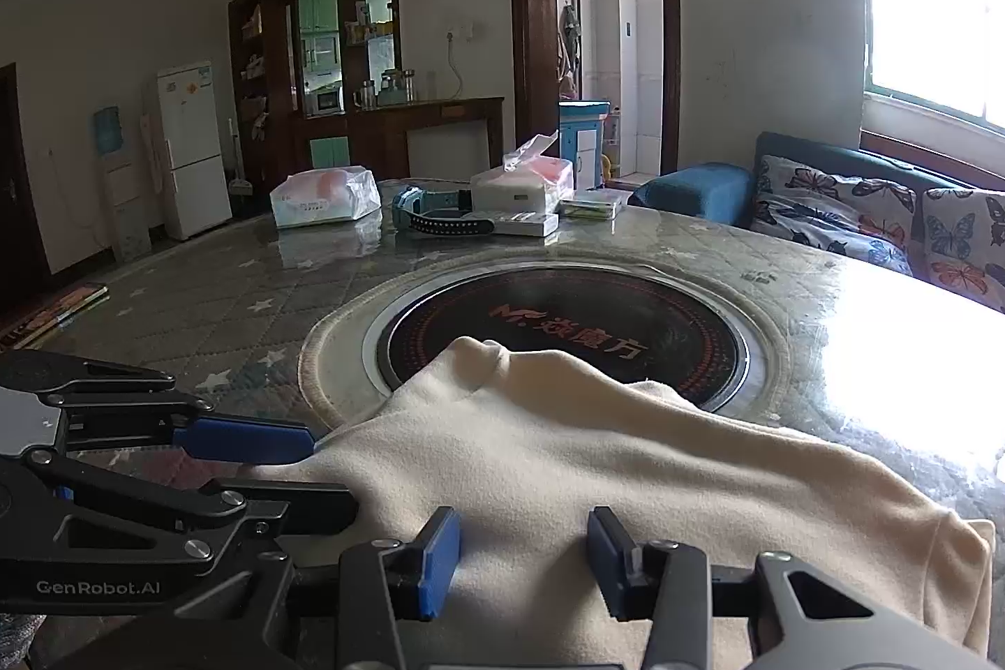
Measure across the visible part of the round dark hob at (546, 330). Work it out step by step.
True size ≈ 23.6 cm
Edges: (389, 322), (736, 340)
Apparent size = √((736 - 389)² + (340 - 322)²) = 347 px
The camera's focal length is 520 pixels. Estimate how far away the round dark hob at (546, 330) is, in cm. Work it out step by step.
Depth = focal length × true size / apparent size = 520 × 23.6 / 347 = 35.4 cm
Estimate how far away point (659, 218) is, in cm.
56.4
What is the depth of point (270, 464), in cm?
19.0
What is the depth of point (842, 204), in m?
1.451
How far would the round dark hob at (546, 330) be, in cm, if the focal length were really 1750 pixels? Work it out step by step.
Depth = focal length × true size / apparent size = 1750 × 23.6 / 347 = 119.0 cm
